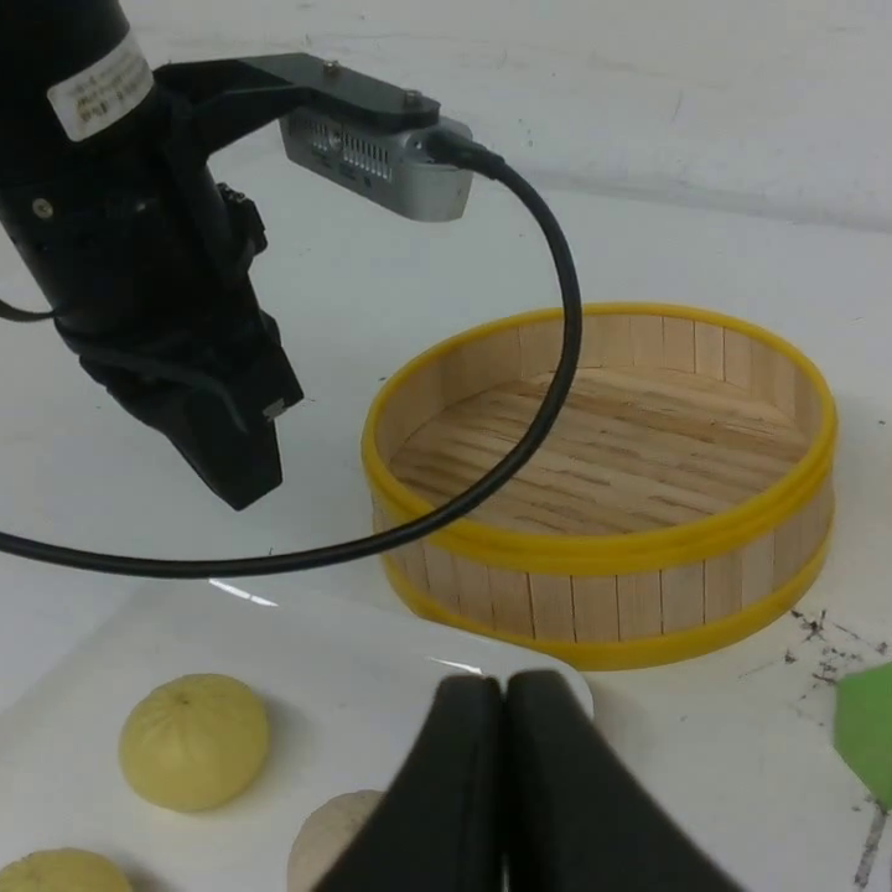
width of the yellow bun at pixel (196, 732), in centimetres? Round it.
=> Roughly 6 cm.
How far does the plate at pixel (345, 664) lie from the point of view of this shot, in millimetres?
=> About 490 mm.
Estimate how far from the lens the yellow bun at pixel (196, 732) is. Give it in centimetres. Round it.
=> Close to 42 cm.
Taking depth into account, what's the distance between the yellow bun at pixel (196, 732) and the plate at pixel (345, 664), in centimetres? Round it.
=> Best guess: 9 cm.
